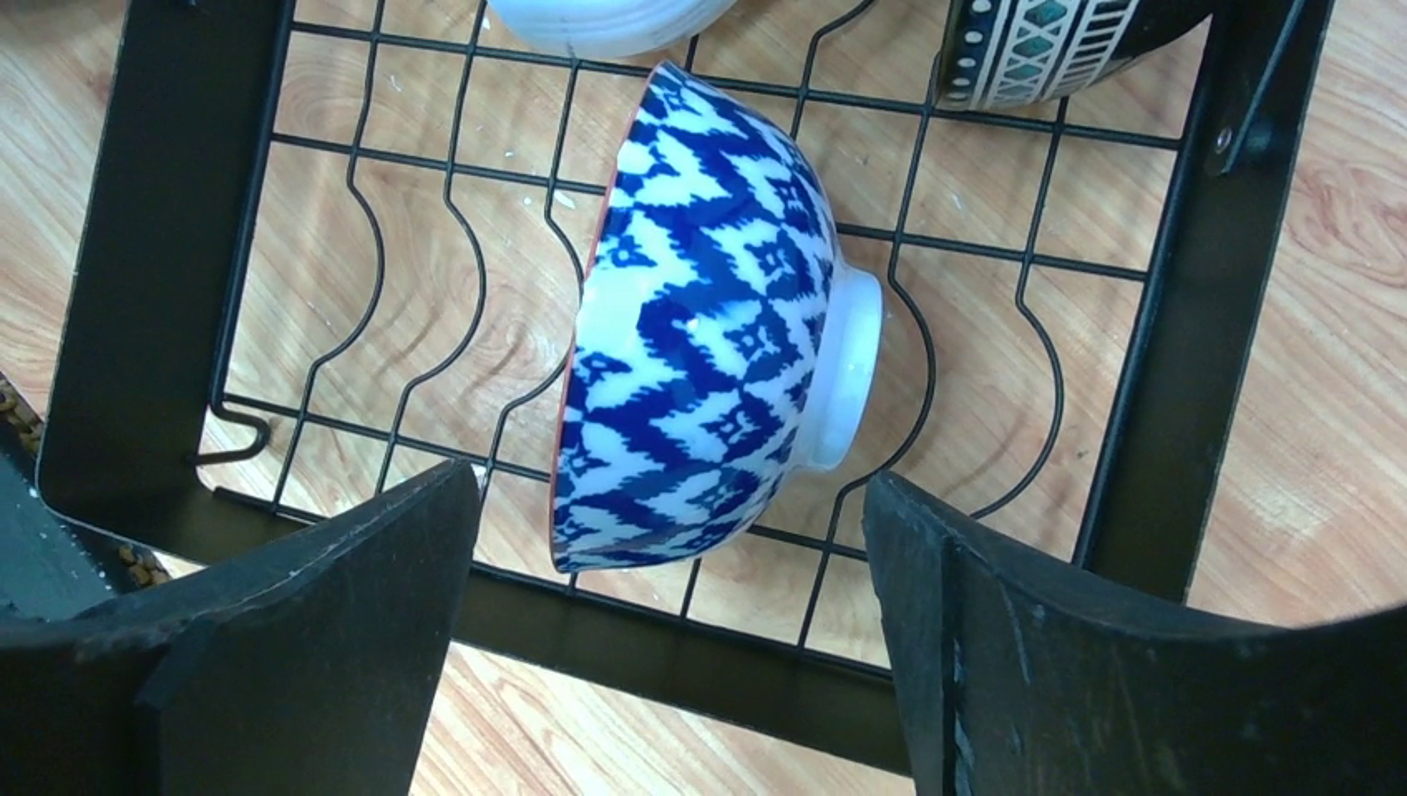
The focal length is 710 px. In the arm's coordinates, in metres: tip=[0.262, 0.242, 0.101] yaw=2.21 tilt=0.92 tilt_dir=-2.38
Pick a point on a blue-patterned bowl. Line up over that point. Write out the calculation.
Blue-patterned bowl: at (725, 349)
Spot straight below the gripper: (667, 479)
Gap right in the image ≈ 0.016 m
Gap up in the image ≈ 0.024 m
Image right, in the arm's axes = (cos(yaw), sin(yaw)) = (cos(2.21), sin(2.21)) = (-0.597, 0.803)
Image up, in the arm's axes = (-sin(yaw), cos(yaw)) = (-0.803, -0.597)
Move = gap right * image right + gap up * image up = 0.016 * (-0.597, 0.803) + 0.024 * (-0.803, -0.597) = (-0.029, -0.001) m
New position = tip + move = (0.262, 0.242) + (-0.029, -0.001) = (0.233, 0.241) m
Length of the move = sqrt((-0.029)^2 + (-0.001)^2) = 0.029 m
Lined up to begin with (within 0.02 m)? 0.029 >= 0.02, so no
